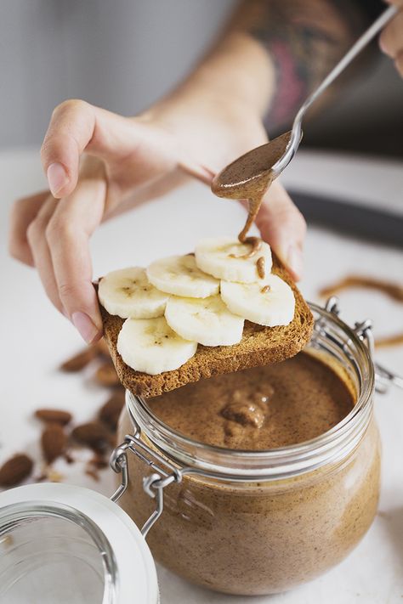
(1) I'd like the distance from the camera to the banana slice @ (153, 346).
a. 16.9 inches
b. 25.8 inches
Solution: a
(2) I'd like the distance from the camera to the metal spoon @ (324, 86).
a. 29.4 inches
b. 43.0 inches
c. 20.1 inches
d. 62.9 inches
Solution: c
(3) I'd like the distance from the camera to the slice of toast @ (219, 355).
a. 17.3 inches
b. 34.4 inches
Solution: a
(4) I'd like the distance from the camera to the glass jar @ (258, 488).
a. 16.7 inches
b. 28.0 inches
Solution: a
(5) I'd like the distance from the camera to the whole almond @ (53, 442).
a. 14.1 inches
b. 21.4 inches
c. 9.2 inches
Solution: b
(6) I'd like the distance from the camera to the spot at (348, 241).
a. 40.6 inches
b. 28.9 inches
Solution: b
